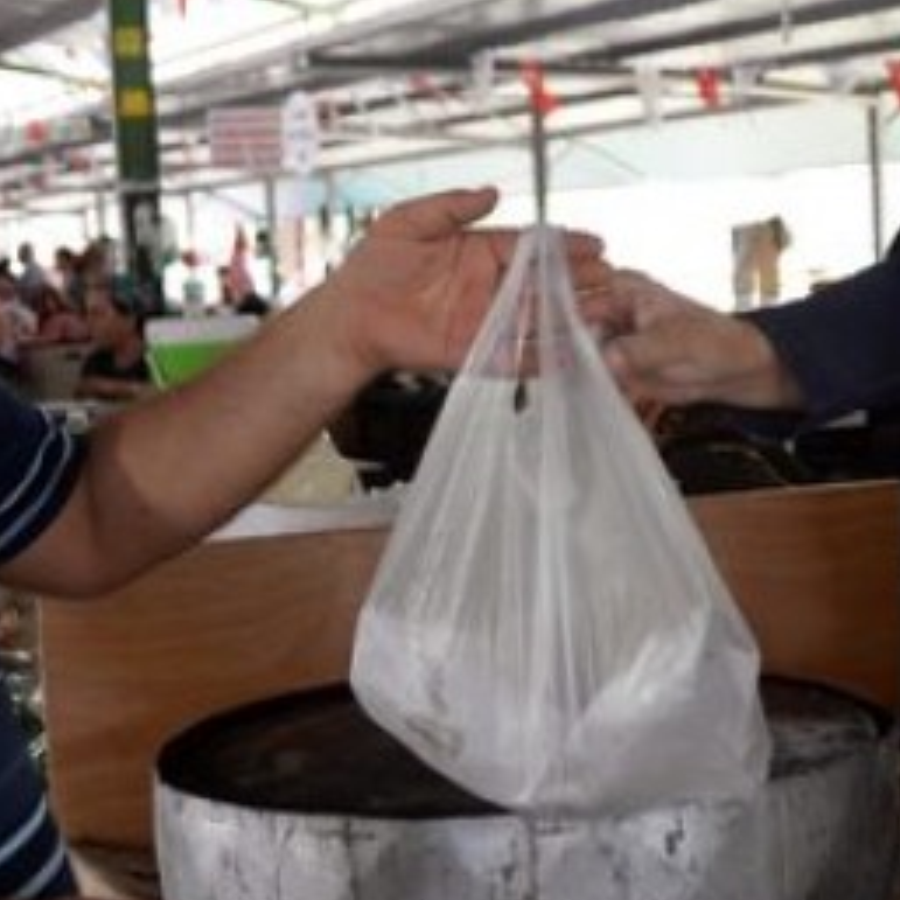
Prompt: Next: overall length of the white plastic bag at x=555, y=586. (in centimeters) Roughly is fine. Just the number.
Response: 36

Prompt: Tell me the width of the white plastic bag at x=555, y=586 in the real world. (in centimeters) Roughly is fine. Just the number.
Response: 22

